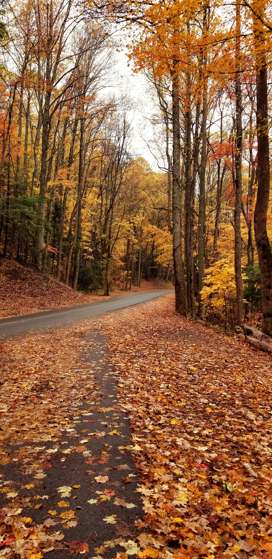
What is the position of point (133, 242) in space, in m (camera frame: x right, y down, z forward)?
(-0.31, -4.97, 38.00)

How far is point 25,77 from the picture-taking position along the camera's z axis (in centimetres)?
1750

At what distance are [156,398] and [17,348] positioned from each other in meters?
4.39

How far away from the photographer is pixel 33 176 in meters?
24.3

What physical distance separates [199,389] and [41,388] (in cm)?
304

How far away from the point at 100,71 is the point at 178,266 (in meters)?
17.2

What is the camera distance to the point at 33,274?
1880cm

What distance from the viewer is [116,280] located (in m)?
38.1

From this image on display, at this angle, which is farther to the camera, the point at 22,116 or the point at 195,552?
the point at 22,116

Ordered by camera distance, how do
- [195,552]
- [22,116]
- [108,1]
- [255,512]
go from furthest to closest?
[22,116]
[108,1]
[255,512]
[195,552]

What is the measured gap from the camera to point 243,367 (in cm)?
754

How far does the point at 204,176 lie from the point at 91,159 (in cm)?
1501

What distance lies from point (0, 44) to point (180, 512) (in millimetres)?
20335

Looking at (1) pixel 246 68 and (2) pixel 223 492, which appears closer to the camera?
(2) pixel 223 492

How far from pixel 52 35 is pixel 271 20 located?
16327 millimetres

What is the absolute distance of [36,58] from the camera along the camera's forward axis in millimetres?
18594

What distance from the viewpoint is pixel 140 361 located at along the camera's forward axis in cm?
709

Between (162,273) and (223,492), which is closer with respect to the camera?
(223,492)

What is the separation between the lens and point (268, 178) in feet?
28.6

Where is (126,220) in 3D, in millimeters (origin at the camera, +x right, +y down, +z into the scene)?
(-1166, -7055, 34094)

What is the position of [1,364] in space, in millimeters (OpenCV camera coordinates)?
(-3002, 1906, 6371)

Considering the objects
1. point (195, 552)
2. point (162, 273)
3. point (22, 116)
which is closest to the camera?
point (195, 552)

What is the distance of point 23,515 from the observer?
2449 millimetres
